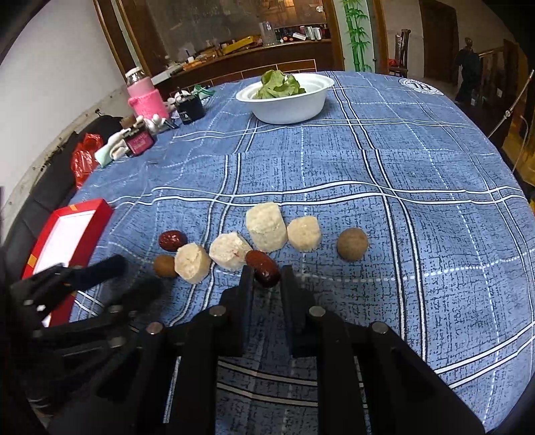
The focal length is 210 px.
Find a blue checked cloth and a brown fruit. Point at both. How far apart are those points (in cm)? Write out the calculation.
Blue checked cloth: pixel (391, 160), depth ≈ 18.4 cm
Brown fruit: pixel (266, 269), depth ≈ 12.9 cm
Offset across the image ≈ 16.4 cm
Depth offset = 18.4 - 12.9 = 5.5 cm
Distance = √(offset across the image² + depth offset²) = √(16.4² + 5.5²) = 17.3 cm
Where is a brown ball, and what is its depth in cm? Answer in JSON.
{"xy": [351, 245], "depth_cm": 12.5}
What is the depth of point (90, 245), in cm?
20.6
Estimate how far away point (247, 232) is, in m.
0.17
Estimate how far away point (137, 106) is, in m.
0.39
